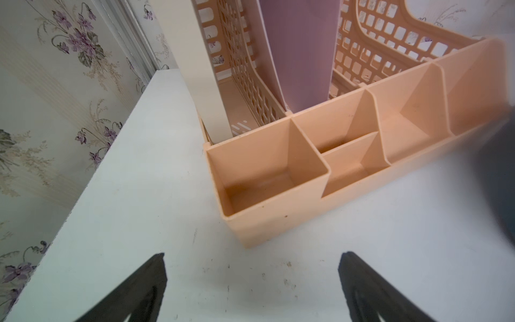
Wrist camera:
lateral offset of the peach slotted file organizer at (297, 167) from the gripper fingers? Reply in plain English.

The lateral offset of the peach slotted file organizer at (297, 167) from the gripper fingertips is 0.044 metres right.

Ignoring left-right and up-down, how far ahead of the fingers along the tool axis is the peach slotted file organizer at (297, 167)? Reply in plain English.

In the pointing direction, the distance still to close between the jaws and the peach slotted file organizer at (297, 167) is 0.098 metres.

